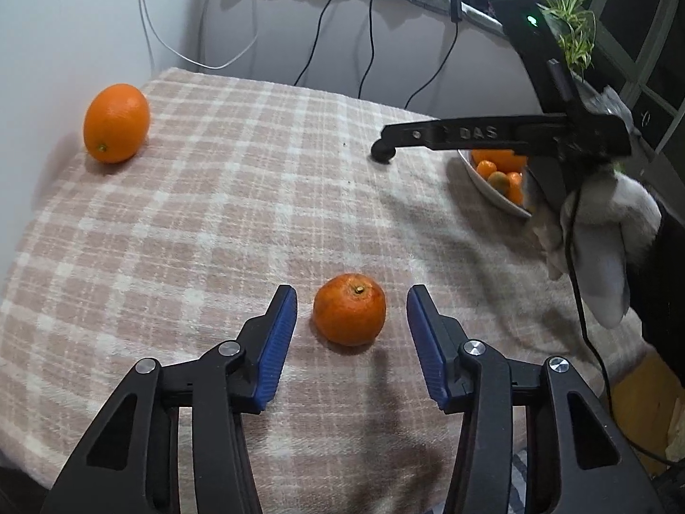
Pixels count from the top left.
Question: Does the small mandarin at column 349, row 308 fit in 0.08 m of space side to side? Answer yes or no.
Answer: yes

Question: Depth of the large orange at column 116, row 123 from the viewer?
Answer: It's roughly 0.164 m from the lens.

Question: Could you estimate how far the checked cloth at column 244, row 194 is from the camera?
Answer: Looks like 0.207 m.

